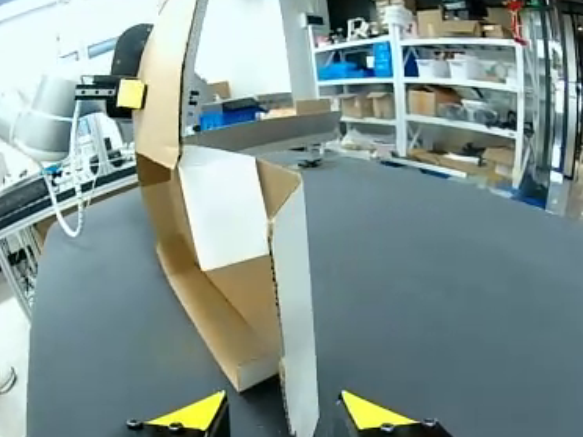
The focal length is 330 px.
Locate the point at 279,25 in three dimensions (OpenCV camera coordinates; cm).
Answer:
(-12.1, -225.7, 335.8)

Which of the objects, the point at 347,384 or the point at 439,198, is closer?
the point at 347,384

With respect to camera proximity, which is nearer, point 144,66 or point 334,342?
point 334,342

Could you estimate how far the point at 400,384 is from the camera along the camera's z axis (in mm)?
176

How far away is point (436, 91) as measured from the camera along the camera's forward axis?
2.51m

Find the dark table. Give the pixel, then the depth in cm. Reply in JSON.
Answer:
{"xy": [533, 312], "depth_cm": 21.9}

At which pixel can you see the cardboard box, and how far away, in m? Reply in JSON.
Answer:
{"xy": [228, 210], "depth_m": 0.142}

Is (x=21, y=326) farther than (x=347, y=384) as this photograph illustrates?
Yes

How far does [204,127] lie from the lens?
8.233 ft

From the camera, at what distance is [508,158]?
220.6 cm

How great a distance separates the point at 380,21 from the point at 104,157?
286.2 cm

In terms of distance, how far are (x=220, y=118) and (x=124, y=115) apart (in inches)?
81.54

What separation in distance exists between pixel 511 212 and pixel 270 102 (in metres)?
3.40

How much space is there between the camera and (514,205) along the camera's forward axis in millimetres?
462

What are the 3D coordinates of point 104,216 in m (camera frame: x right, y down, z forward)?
(-0.379, -0.018, 0.597)

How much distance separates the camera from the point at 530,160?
2072 mm

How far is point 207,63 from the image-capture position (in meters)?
3.28

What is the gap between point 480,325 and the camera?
0.22 meters

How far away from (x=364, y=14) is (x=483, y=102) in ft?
5.96
